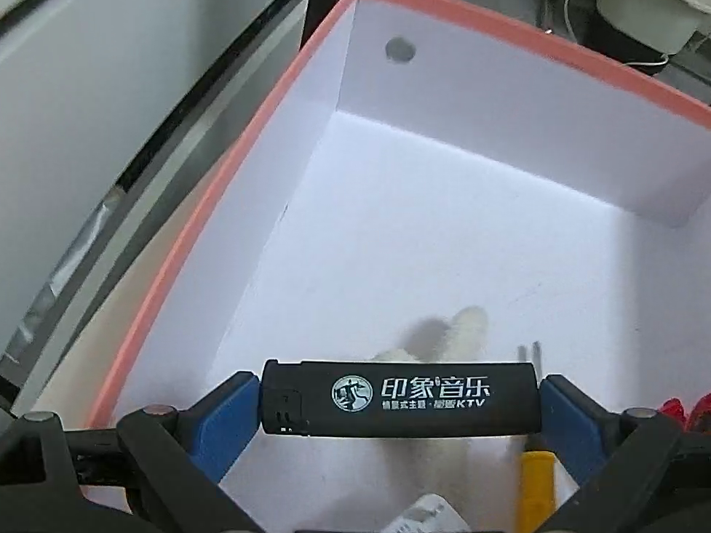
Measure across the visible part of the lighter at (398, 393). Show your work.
True size ~ 2.0 cm
Opposite edges: (398, 438), (399, 362)
Size in pixels = sqrt((399 - 398)**2 + (438 - 362)**2) = 76 px
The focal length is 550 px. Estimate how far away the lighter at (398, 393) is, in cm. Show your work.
Distance from the camera = focal length * true size / size in pixels = 550 * 2.0 / 76 = 14.5 cm
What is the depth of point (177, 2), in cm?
39.3
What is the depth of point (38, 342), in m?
0.386
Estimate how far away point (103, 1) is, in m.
0.298
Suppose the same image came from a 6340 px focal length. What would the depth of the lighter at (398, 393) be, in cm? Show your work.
Distance from the camera = focal length * true size / size in pixels = 6340 * 2.0 / 76 = 166.8 cm
